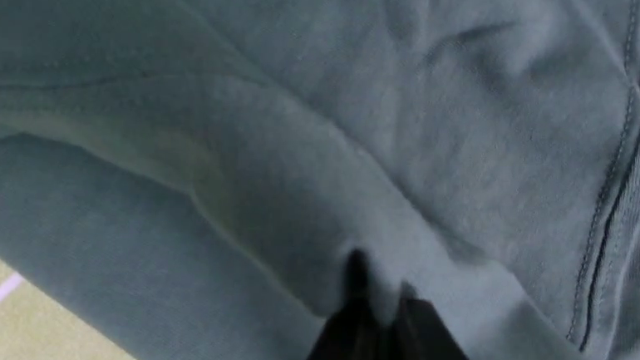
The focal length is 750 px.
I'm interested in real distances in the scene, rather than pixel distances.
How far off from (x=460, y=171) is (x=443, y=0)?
4.2 centimetres

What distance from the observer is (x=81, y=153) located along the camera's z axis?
6.69 inches

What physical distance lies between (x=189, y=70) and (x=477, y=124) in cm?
7.2

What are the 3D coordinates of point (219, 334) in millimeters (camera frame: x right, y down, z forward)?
(-23, 36, 179)

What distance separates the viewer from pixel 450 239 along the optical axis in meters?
0.187

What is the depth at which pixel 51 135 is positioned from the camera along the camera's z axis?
0.528ft

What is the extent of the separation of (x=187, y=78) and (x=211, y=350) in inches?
2.57

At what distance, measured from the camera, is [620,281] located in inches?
7.66

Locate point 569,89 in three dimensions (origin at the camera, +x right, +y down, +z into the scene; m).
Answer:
(0.062, -0.022, 0.183)

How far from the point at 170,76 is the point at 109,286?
52mm

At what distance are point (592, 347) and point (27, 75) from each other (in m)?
0.152

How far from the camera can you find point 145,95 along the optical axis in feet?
0.507

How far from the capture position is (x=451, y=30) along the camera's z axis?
179 mm

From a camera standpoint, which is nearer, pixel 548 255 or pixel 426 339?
pixel 426 339

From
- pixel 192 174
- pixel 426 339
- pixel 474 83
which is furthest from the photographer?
pixel 474 83

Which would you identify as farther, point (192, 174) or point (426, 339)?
point (192, 174)

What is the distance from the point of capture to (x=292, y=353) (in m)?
0.180

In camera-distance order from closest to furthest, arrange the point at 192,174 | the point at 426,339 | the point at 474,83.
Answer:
the point at 426,339 → the point at 192,174 → the point at 474,83

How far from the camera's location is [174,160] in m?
0.160

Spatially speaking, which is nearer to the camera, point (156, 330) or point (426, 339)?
point (426, 339)

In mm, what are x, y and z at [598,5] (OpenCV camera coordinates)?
(68, -43, 181)

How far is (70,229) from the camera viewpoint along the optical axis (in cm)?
17.1

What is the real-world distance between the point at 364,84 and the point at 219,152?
4.3 centimetres
